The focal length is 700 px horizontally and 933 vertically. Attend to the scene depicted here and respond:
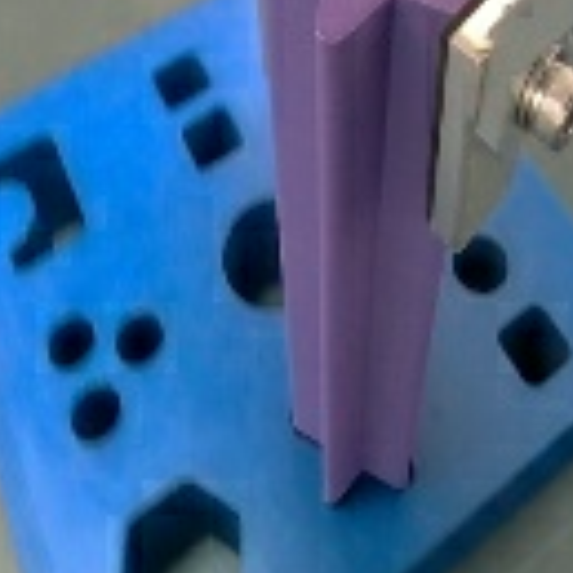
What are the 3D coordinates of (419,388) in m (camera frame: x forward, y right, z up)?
(0.188, 0.037, -0.021)

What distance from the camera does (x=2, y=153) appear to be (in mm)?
325

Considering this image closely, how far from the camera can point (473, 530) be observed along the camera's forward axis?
25.5cm

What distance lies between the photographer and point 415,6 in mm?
119

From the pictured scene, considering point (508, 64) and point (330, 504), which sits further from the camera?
point (330, 504)

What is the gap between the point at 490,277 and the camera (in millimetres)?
297

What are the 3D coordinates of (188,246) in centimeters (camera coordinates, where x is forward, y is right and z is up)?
(29.5, -4.0, 1.3)

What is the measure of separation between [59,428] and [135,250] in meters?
0.06

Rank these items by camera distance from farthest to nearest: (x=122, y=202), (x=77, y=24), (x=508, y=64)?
(x=77, y=24) → (x=122, y=202) → (x=508, y=64)

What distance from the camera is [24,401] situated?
0.27m

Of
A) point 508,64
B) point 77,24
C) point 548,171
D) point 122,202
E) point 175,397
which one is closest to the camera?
point 508,64

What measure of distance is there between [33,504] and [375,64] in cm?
18.7

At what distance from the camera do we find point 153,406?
26.6cm

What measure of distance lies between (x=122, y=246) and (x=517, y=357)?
0.17m

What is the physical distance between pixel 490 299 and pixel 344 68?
172 mm

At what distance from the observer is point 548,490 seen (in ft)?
0.94

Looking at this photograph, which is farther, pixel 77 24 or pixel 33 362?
pixel 77 24

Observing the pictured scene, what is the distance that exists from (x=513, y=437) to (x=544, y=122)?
15.7 cm

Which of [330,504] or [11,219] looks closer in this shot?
[330,504]

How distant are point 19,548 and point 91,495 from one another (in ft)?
0.09

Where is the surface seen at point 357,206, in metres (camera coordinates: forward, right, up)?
(0.146, 0.015, 0.013)

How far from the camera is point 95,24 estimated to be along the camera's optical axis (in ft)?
1.41

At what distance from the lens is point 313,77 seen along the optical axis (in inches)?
5.47
